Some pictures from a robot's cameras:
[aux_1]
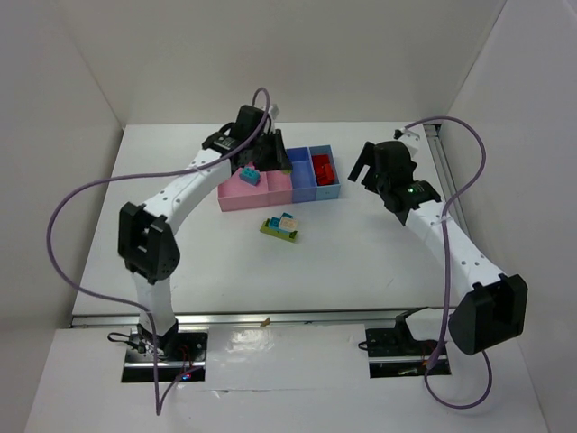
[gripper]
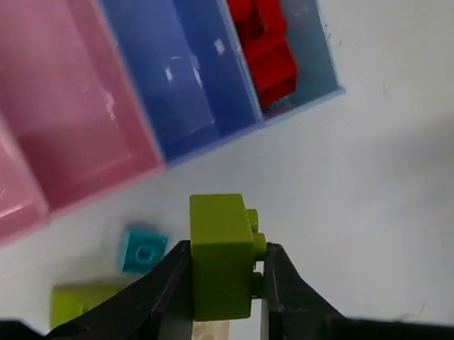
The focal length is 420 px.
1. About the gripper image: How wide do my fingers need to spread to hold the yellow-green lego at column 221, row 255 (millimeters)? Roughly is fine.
23mm
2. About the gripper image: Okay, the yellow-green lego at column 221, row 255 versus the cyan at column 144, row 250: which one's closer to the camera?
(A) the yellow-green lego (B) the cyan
(A)
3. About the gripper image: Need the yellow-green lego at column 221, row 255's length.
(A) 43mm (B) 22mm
(A)
